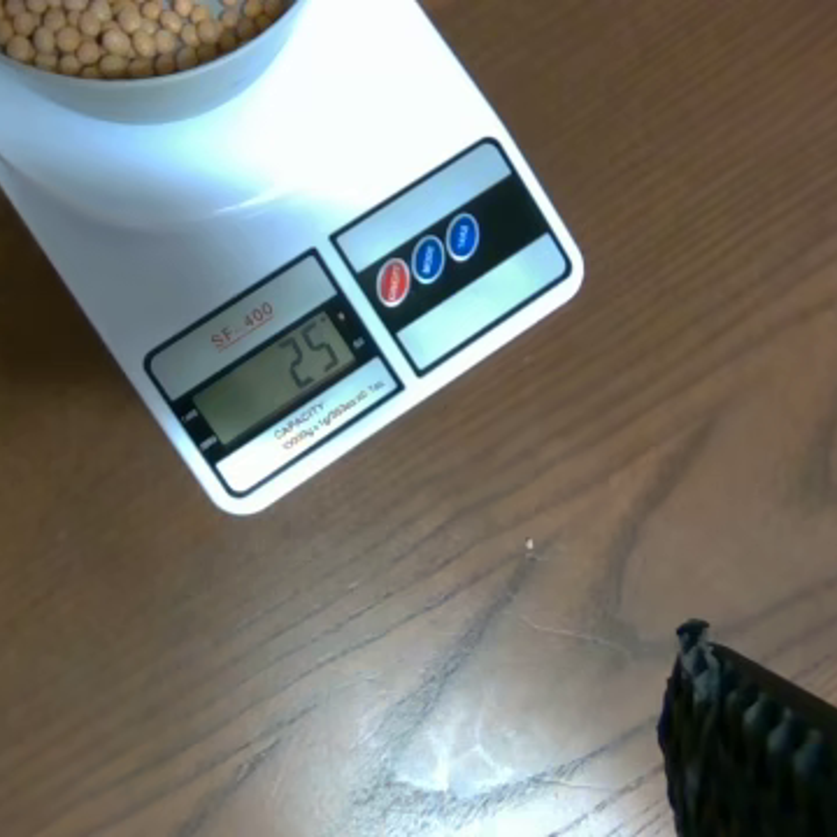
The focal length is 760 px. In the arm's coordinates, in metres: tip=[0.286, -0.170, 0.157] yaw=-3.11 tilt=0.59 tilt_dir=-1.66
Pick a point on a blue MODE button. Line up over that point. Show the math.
Blue MODE button: pixel (428, 259)
Where the gripper would land: (276, 579)
Error right in the picture ≈ 0.048 m
Error up in the picture ≈ 0.108 m
Picture right, in the arm's axes = (cos(yaw), sin(yaw)) = (cos(-3.11), sin(-3.11)) = (-1.000, -0.032)
Picture up, in the arm's axes = (-sin(yaw), cos(yaw)) = (0.032, -1.000)
Move = error right × picture right + error up × picture up = 0.048 × (-1.000, -0.032) + 0.108 × (0.032, -1.000) = (-0.045, -0.110) m
Target = tip + move = (0.286, -0.170) + (-0.045, -0.110) = (0.241, -0.280) m
Length of the move = √((-0.045)² + (-0.110)²) = 0.119 m
Lined up to begin with (within 0.02 m)? 0.119 ≥ 0.02, so no
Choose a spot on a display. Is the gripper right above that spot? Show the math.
Display: pixel (308, 352)
Where the gripper would land: (276, 579)
Error right in the picture ≈ 0.008 m
Error up in the picture ≈ 0.075 m
Picture right, in the arm's axes = (cos(yaw), sin(yaw)) = (cos(-3.11), sin(-3.11)) = (-1.000, -0.032)
Picture up, in the arm's axes = (-sin(yaw), cos(yaw)) = (0.032, -1.000)
Move = error right × picture right + error up × picture up = 0.008 × (-1.000, -0.032) + 0.075 × (0.032, -1.000) = (-0.006, -0.075) m
Target = tip + move = (0.286, -0.170) + (-0.006, -0.075) = (0.280, -0.245) m
Length of the move = √((-0.006)² + (-0.075)²) = 0.075 m
Lined up (within 0.02 m)? 0.075 ≥ 0.02, so no
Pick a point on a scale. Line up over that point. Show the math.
Scale: pixel (308, 245)
Where the gripper would land: (276, 579)
Error right in the picture ≈ 0.008 m
Error up in the picture ≈ 0.110 m
Picture right, in the arm's axes = (cos(yaw), sin(yaw)) = (cos(-3.11), sin(-3.11)) = (-1.000, -0.032)
Picture up, in the arm's axes = (-sin(yaw), cos(yaw)) = (0.032, -1.000)
Move = error right × picture right + error up × picture up = 0.008 × (-1.000, -0.032) + 0.110 × (0.032, -1.000) = (-0.004, -0.110) m
Target = tip + move = (0.286, -0.170) + (-0.004, -0.110) = (0.282, -0.280) m
Length of the move = √((-0.004)² + (-0.110)²) = 0.110 m
Lined up to begin with (within 0.02 m)? 0.110 ≥ 0.02, so no
